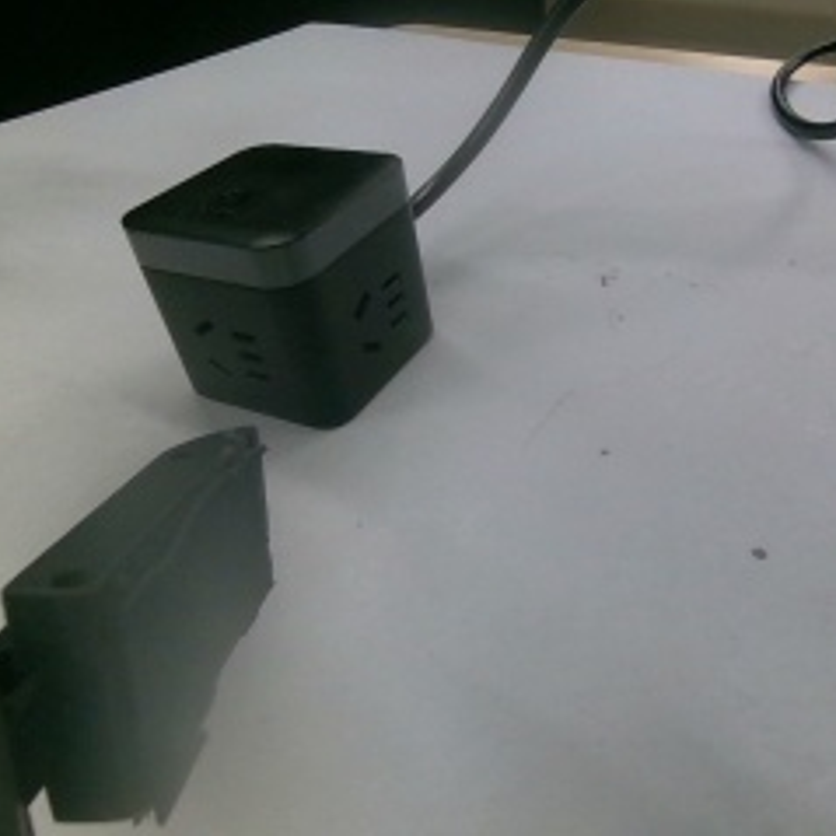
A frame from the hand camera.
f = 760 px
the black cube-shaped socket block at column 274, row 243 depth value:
176 millimetres.
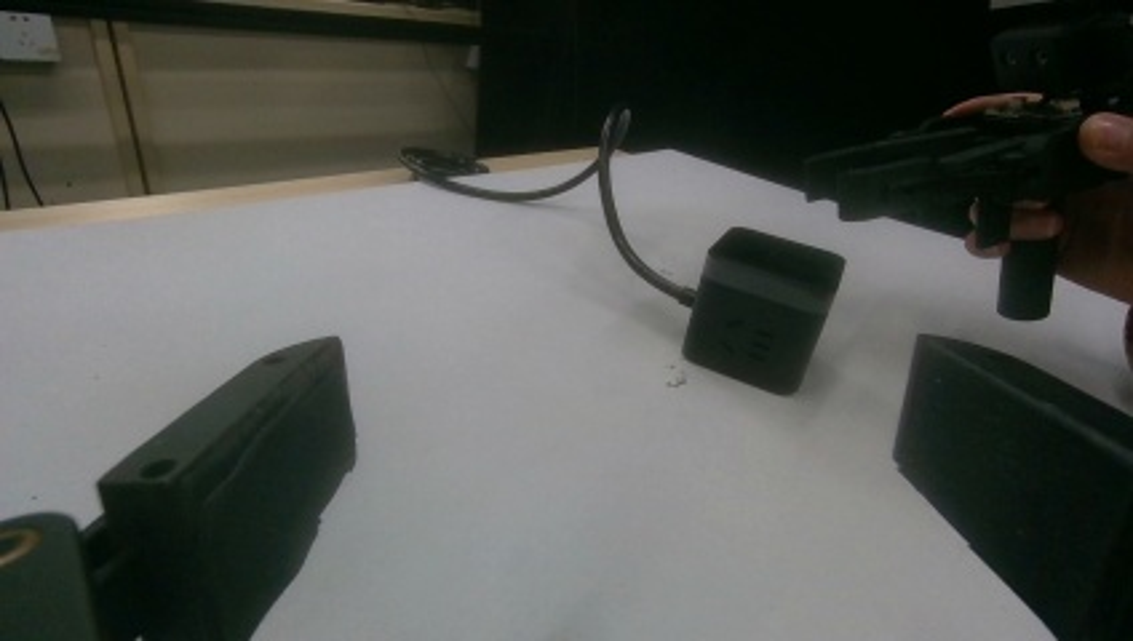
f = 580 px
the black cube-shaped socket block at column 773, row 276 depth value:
258 millimetres.
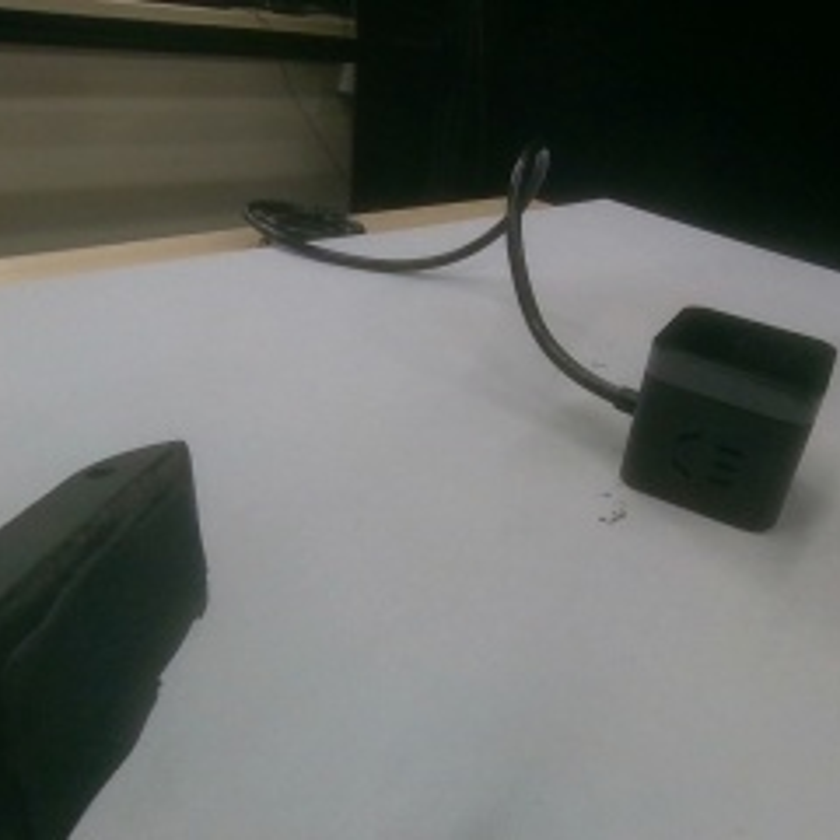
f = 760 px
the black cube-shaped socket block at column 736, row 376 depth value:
251 millimetres.
